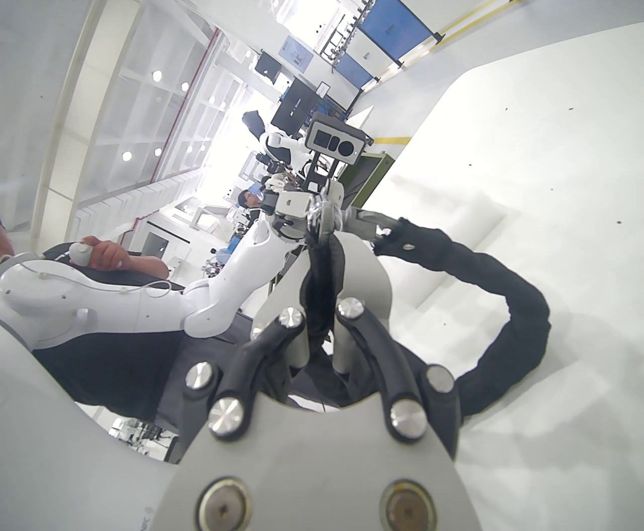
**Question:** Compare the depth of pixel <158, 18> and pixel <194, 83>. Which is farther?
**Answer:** Pixel <194, 83> is further away.

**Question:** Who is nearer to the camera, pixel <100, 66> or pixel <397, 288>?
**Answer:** That's pixel <397, 288>.

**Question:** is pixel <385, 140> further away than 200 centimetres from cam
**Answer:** yep

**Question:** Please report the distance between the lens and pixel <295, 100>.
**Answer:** Estimated at 397 centimetres.

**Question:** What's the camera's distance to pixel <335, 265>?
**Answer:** 11 centimetres from the camera.

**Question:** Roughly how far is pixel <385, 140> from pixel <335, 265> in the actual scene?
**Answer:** It's about 318 centimetres.

